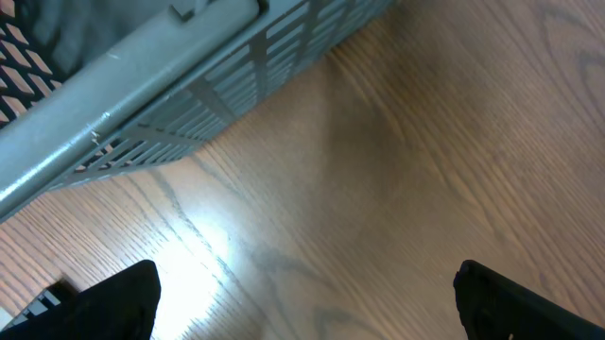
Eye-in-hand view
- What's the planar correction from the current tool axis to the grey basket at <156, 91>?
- Go 4cm to the left and 6cm up.
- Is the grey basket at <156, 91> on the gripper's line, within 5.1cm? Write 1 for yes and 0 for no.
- 0
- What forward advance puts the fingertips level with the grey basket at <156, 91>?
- 1cm more.
